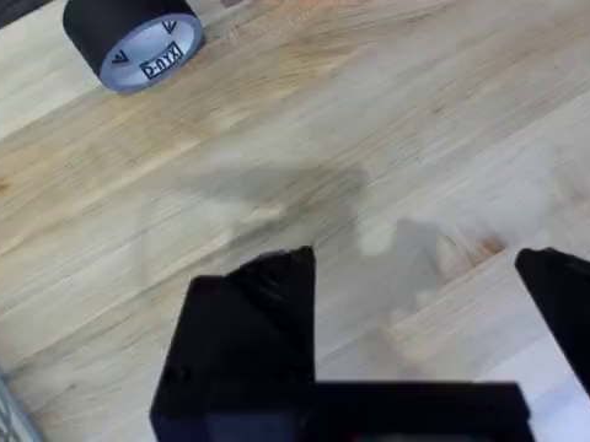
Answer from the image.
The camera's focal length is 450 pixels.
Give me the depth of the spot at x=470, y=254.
41.5 cm
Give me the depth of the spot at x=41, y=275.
41.3 cm
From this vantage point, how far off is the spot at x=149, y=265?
41.3 cm
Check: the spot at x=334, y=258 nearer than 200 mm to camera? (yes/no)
No
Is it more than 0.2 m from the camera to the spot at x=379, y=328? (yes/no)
Yes
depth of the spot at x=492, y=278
41.5 cm
